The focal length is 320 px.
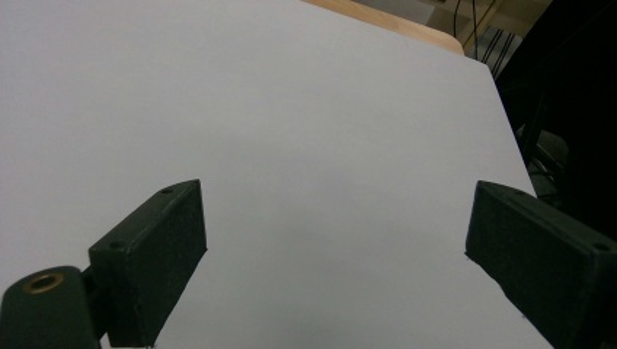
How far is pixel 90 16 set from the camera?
0.24 m

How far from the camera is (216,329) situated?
130mm

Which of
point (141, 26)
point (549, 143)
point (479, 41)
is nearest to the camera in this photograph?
point (141, 26)

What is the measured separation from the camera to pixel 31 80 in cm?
18.8

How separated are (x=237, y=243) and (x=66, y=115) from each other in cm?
12.5

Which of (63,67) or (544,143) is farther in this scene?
(544,143)

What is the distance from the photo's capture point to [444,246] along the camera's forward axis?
183 millimetres

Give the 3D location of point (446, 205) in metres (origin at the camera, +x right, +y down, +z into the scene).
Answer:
(0.089, 0.020, 0.203)

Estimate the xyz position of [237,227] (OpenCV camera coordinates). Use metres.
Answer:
(-0.035, 0.027, 0.160)

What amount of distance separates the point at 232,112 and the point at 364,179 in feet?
0.32

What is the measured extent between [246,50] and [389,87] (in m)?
0.12

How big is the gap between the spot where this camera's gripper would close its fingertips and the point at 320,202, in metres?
0.07

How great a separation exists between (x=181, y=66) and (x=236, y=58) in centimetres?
4.3

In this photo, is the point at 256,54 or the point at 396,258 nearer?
the point at 396,258

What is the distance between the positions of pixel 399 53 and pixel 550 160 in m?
1.18

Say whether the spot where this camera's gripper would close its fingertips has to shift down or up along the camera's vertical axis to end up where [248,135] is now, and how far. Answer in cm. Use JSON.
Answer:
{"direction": "up", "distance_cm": 3.1}

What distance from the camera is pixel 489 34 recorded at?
1.48 metres

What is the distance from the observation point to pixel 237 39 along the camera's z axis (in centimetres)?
26.4

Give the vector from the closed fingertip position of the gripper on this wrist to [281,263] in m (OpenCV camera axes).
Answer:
(-0.022, 0.037, 0.042)

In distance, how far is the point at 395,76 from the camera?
28.6cm

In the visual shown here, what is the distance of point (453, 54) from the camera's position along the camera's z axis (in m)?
0.34

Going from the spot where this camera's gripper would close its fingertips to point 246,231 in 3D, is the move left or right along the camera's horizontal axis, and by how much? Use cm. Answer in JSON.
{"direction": "left", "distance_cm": 4.0}

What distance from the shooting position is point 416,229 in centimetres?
18.6

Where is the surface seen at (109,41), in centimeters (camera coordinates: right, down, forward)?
(-14.3, -9.6, 22.6)

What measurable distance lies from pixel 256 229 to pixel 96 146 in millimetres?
99

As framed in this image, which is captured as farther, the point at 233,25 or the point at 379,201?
the point at 233,25

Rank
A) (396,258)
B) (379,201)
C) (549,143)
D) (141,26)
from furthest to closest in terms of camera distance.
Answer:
(549,143), (141,26), (379,201), (396,258)
